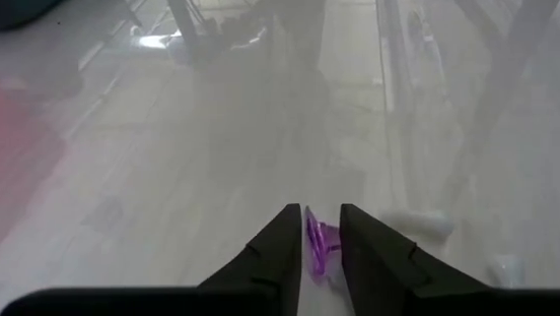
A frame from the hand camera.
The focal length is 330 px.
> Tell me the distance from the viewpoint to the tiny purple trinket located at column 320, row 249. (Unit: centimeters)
10.9 centimeters
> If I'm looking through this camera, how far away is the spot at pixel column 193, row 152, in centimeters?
14.7 centimeters
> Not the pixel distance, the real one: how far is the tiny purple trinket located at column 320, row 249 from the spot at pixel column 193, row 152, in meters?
0.072 meters
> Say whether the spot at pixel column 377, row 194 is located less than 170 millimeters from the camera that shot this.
Yes
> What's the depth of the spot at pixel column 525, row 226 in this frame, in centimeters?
10.6 centimeters
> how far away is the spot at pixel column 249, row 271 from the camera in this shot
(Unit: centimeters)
6.3 centimeters
